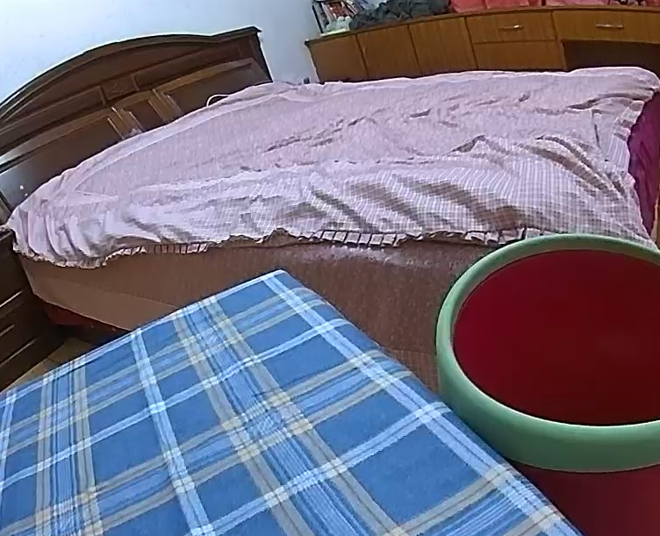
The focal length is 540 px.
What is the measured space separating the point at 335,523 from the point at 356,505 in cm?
1.6

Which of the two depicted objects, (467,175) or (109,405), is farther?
(467,175)

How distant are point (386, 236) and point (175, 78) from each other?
225.7 centimetres

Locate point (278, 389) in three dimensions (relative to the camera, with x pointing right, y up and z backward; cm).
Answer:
(-3.7, -8.8, -38.4)

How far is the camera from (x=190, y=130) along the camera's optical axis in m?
2.250

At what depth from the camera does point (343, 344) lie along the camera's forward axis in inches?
16.52

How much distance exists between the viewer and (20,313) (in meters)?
1.785

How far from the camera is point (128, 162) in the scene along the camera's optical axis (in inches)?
78.27

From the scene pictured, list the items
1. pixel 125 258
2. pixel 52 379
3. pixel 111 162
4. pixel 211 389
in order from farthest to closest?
1. pixel 111 162
2. pixel 125 258
3. pixel 52 379
4. pixel 211 389

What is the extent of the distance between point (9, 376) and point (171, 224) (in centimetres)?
110.3

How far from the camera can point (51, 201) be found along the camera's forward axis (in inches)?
71.11

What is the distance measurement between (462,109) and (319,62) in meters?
2.375

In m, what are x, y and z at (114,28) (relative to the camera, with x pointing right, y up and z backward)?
(-1.012, 1.306, -2.447)

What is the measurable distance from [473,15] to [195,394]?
3059 mm

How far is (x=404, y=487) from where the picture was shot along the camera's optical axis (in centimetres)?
27.3

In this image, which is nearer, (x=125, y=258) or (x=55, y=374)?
(x=55, y=374)

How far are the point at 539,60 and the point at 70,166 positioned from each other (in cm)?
244.6

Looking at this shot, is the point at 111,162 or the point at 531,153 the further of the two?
the point at 111,162

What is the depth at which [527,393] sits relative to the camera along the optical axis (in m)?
0.467

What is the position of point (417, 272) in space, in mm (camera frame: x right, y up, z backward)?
(134, -3, -826)

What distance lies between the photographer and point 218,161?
169.7cm

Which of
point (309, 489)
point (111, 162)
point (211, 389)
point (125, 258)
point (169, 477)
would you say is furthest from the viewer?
point (111, 162)

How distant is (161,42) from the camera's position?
2607 millimetres
